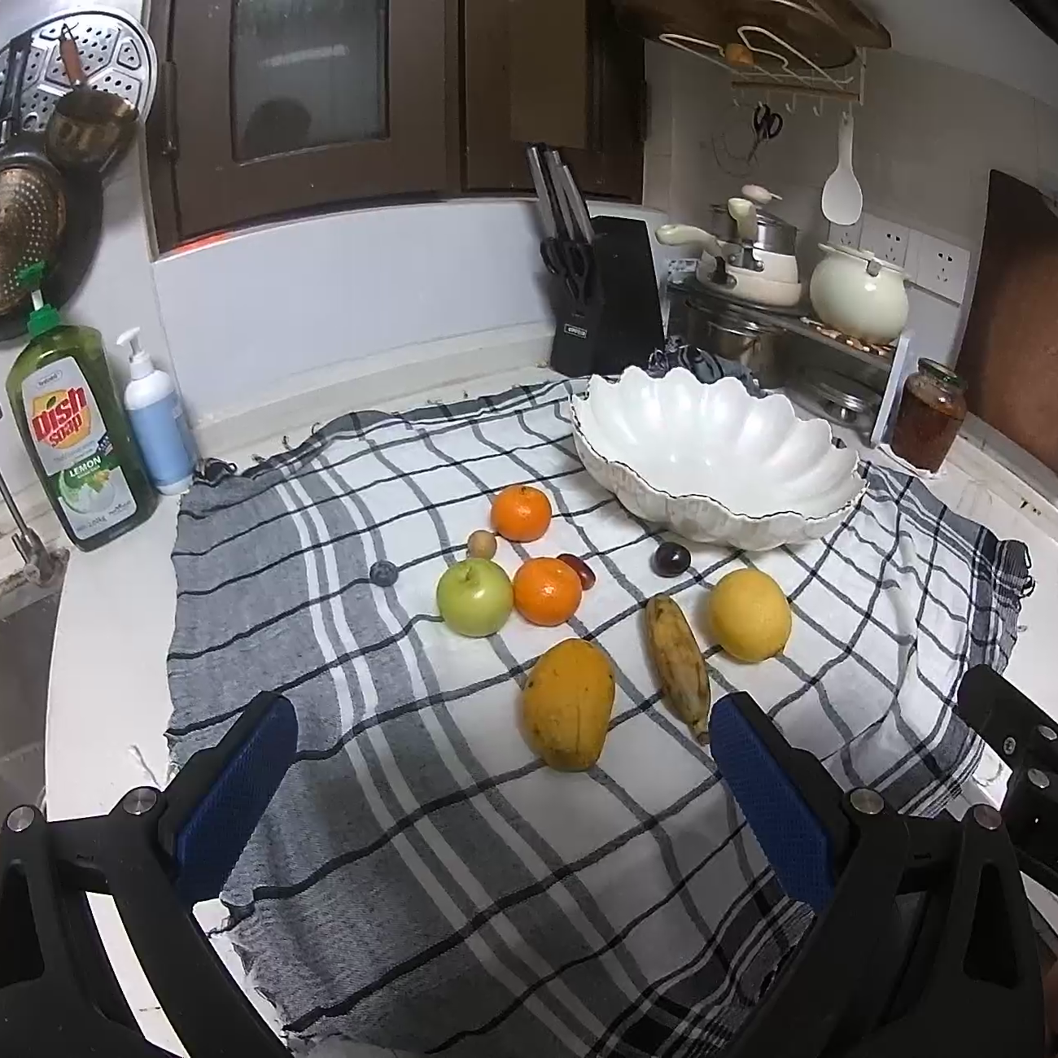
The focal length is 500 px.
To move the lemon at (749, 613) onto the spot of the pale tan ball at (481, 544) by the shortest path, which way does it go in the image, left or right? left
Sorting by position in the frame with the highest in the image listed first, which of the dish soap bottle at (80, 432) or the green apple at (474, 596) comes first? the dish soap bottle
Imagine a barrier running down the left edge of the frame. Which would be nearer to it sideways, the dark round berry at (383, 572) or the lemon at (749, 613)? the dark round berry
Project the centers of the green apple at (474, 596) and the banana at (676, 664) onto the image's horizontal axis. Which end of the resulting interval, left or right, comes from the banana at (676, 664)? right
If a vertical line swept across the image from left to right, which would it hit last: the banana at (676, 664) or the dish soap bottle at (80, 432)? the banana
